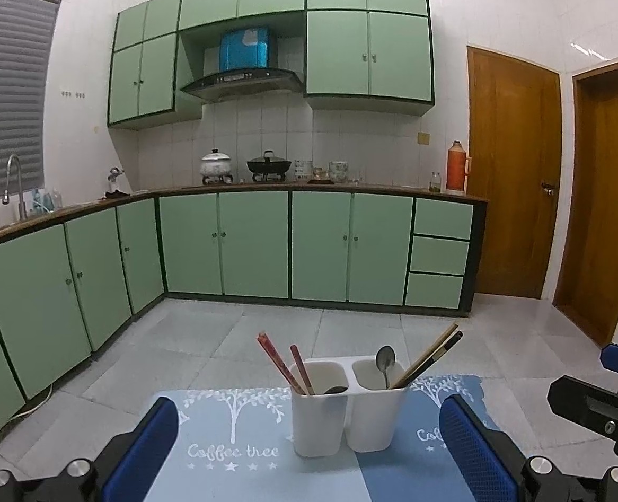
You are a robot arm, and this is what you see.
**So how far away from us is the metal spoon at pixel [386, 362] in this picture?
[A] 0.41 meters
[B] 1.19 meters
[C] 0.59 meters
[D] 0.84 meters**
[A] 0.41 meters

**From where this photo was taken, how far away is the white two-cup utensil holder at pixel [345, 411]?
[A] 0.62 meters
[B] 0.37 meters
[C] 0.22 meters**
[B] 0.37 meters

**How distant is the white two-cup utensil holder at pixel [345, 411] from the metal spoon at pixel [386, 362]?
[A] 0.04 meters
[B] 0.35 meters
[C] 0.09 meters
[D] 0.18 meters**
[C] 0.09 meters

**Distance, the spot at [564, 429] to the spot at [122, 268]?
[A] 8.72 meters
[B] 2.45 meters
[C] 4.62 meters
[D] 16.45 meters**
[B] 2.45 meters

**Please tell me the depth of the spot at [122, 268] as seen from the camera.
[A] 1.71 meters
[B] 0.77 meters
[C] 1.15 meters
[D] 0.52 meters**
[A] 1.71 meters

**Camera distance of the spot at [519, 115]?
[A] 4.29 meters
[B] 8.93 meters
[C] 18.57 meters
[D] 2.06 meters**
[D] 2.06 meters

**Under 0.43 meters from the camera, the spot at [564, 429]?
[A] Yes
[B] No**
[B] No

**Which is farther away in this picture, the spot at [318, 322] or the spot at [148, 129]?
[A] the spot at [148, 129]
[B] the spot at [318, 322]**
[A] the spot at [148, 129]

